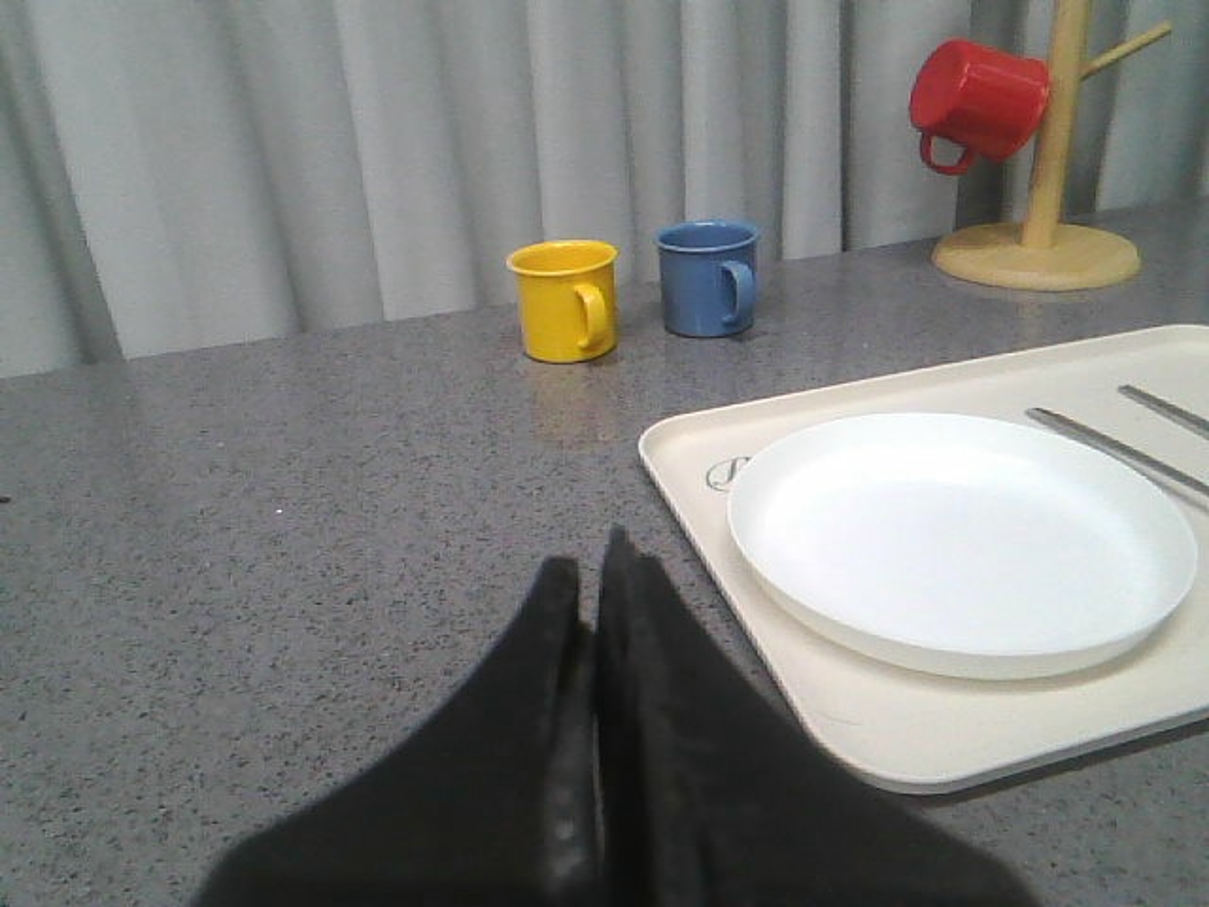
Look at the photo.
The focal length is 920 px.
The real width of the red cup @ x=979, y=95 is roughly 0.092 m.
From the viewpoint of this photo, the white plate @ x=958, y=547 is 0.405 m away.
